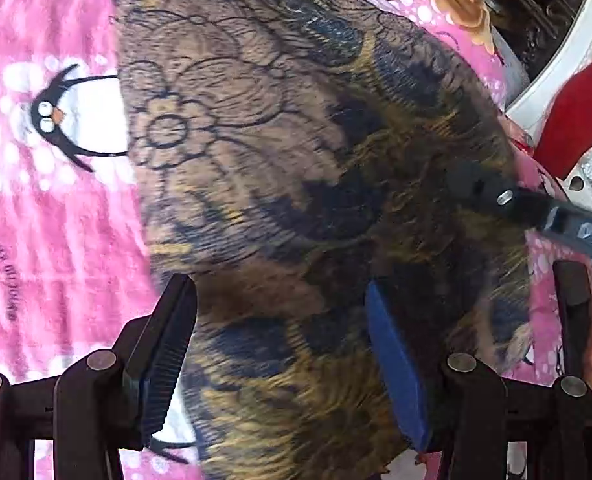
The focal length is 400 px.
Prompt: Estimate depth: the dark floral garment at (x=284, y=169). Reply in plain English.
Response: It's 15.3 cm away.

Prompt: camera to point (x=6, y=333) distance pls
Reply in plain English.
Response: About 13.8 cm.

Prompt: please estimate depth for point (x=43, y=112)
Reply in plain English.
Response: That's 15.2 cm.

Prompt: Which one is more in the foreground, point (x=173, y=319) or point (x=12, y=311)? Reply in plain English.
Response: Point (x=173, y=319), I think.

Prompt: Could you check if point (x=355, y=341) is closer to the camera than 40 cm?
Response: Yes.

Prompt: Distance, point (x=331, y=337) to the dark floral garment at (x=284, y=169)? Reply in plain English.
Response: 6.9 cm or so.

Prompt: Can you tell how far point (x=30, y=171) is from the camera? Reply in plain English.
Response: Close to 15.1 cm.

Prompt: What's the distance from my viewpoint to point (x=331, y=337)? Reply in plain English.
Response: 15.4 cm.

